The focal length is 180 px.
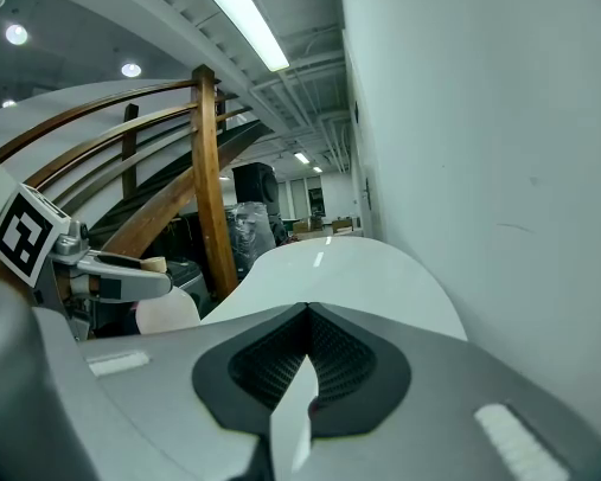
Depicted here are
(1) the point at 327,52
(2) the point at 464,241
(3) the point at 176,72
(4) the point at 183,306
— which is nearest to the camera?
(4) the point at 183,306

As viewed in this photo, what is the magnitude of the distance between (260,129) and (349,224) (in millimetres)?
2944

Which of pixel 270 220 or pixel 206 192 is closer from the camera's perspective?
pixel 206 192

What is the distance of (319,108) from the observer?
2.107 meters

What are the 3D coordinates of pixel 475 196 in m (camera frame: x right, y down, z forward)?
(0.249, -0.057, 0.185)

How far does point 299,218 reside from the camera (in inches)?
164.26

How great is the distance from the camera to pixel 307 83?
153.0cm

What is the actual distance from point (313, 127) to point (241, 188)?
1.484m

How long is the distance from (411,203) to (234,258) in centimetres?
162.7

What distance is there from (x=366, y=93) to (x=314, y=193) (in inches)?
129.37

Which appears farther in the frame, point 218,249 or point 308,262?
point 218,249

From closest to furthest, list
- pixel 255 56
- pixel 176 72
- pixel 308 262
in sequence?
1. pixel 308 262
2. pixel 255 56
3. pixel 176 72

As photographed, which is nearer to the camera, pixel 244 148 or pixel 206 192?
pixel 206 192

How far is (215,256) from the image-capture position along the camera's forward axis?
1.297 meters

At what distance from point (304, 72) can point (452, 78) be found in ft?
5.867

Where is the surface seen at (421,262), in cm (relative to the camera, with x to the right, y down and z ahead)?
(34.1, 7.0, 45.1)

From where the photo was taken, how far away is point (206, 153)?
1158mm

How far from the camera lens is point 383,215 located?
36.68 inches

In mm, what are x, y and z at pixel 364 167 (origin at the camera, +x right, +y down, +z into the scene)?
(639, -723, 1633)

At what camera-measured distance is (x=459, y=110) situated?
16.5 cm

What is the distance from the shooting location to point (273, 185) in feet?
8.800

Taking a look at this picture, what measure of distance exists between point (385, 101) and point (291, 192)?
367.1 centimetres

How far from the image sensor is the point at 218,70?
1104 mm
